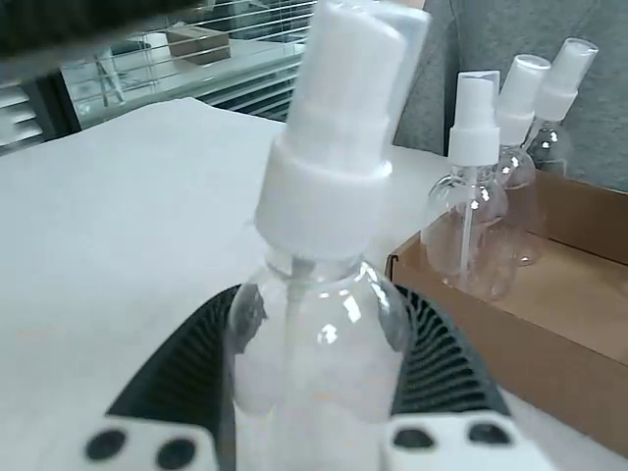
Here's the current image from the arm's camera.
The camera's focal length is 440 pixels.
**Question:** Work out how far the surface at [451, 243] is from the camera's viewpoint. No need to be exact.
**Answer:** roughly 24 cm

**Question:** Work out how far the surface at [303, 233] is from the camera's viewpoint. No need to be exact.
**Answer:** roughly 8 cm

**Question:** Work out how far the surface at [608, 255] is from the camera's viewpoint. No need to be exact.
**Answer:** roughly 33 cm

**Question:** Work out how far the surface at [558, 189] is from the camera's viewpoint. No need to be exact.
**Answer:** roughly 32 cm

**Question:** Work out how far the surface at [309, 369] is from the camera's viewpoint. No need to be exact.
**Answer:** roughly 10 cm

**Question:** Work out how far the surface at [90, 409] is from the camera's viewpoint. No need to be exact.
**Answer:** roughly 24 cm

